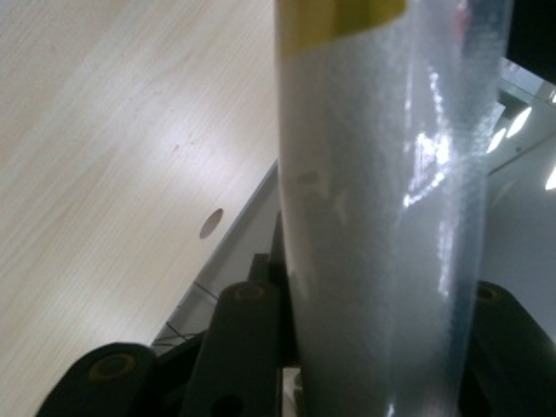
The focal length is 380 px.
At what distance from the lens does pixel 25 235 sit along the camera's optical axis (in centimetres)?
24.3

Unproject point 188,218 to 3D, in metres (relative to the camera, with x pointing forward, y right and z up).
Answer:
(0.447, -0.103, -0.011)

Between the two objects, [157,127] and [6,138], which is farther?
[157,127]

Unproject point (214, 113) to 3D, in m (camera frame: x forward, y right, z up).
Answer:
(0.355, -0.058, 0.088)

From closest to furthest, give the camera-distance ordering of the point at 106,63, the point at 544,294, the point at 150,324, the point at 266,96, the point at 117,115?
1. the point at 106,63
2. the point at 117,115
3. the point at 266,96
4. the point at 150,324
5. the point at 544,294

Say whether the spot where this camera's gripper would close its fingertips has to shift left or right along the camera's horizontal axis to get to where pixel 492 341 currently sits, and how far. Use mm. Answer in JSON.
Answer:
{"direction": "right", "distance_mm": 18}

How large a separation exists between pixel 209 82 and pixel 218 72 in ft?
0.04

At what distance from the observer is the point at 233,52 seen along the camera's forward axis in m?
0.33

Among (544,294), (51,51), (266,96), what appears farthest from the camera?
(544,294)

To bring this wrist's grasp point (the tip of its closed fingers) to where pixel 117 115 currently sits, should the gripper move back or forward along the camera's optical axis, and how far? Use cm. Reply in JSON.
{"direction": "forward", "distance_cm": 13.8}

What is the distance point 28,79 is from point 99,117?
2.09 inches

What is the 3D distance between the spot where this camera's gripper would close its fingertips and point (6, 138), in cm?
17.7

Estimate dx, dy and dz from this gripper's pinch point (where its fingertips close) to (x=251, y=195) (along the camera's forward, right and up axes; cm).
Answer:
(50.0, -6.0, 2.9)

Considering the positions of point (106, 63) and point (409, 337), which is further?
point (106, 63)

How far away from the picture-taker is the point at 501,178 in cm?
206.3

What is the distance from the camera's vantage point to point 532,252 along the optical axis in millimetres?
1743

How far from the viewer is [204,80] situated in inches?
12.20

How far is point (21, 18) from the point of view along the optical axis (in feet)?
0.55

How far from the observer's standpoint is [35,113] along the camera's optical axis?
0.655 ft

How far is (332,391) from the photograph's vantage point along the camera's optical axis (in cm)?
6.6

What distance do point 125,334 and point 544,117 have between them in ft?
7.47

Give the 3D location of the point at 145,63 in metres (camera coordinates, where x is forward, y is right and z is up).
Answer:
(0.243, -0.083, 0.091)

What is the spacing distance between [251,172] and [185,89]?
10.10 inches

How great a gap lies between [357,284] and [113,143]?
0.24 m

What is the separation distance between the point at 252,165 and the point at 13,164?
34.3 centimetres

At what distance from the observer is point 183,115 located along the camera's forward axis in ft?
1.03
